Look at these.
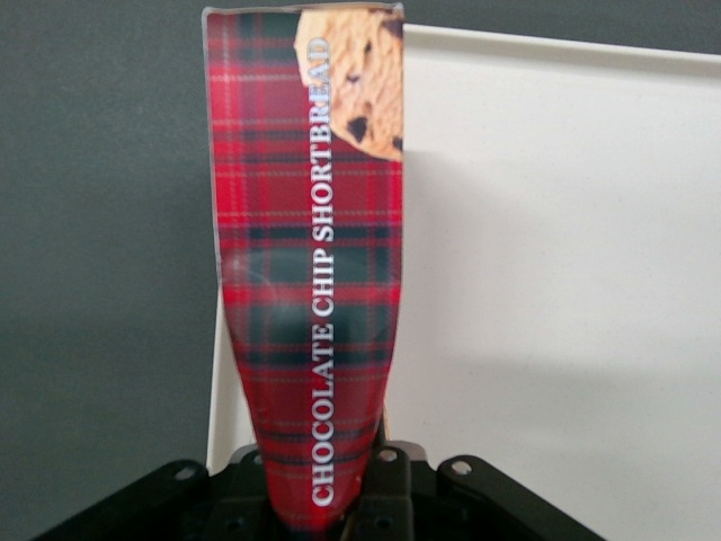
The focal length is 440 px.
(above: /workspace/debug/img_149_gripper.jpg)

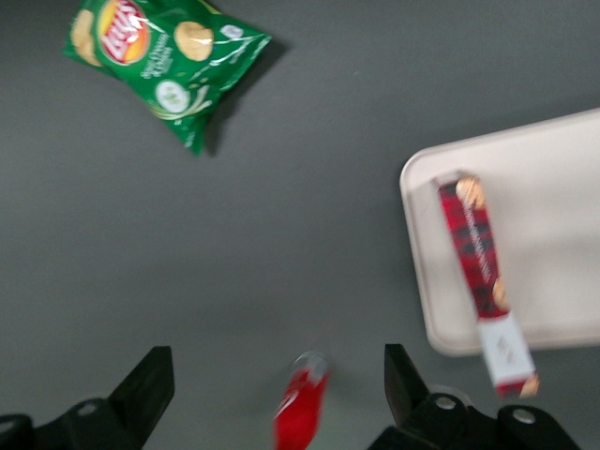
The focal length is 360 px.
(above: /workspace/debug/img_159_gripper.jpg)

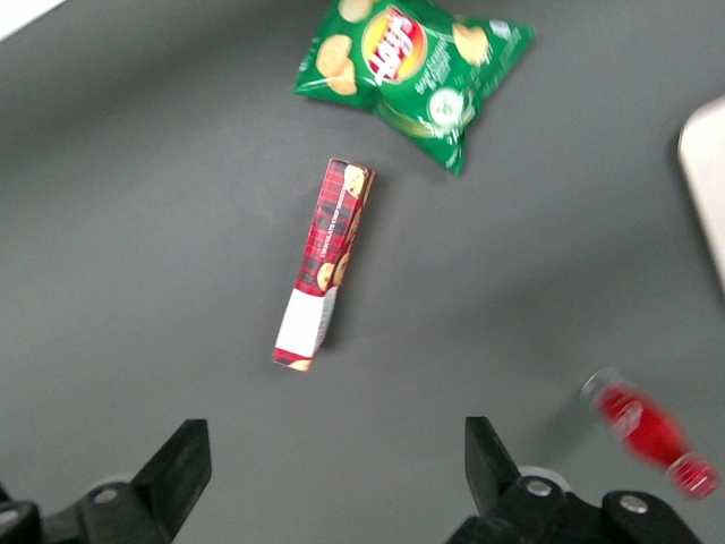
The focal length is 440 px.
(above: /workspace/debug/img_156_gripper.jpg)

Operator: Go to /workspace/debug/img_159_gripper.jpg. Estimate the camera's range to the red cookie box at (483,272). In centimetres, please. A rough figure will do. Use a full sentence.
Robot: The camera depth at the red cookie box at (483,272) is 36 cm.
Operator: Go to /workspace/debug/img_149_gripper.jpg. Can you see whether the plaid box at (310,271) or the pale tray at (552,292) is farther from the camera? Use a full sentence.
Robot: Between the pale tray at (552,292) and the plaid box at (310,271), the one that lies farther from the camera is the pale tray.
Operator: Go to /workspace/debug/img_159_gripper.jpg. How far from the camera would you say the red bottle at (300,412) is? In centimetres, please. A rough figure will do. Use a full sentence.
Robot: Measured from the camera, the red bottle at (300,412) is 42 cm away.
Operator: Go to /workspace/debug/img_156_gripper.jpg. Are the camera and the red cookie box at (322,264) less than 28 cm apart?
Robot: No.
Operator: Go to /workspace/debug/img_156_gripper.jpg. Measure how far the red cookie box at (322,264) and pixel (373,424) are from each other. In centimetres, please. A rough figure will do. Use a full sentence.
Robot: The segment joining the red cookie box at (322,264) and pixel (373,424) has a length of 26 cm.
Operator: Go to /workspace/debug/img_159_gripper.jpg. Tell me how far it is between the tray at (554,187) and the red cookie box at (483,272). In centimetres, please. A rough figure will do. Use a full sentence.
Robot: As the crow flies, the tray at (554,187) to the red cookie box at (483,272) is 13 cm.
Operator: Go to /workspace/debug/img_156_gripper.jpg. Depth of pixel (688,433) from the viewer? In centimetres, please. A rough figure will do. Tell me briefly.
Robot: The camera depth at pixel (688,433) is 57 cm.
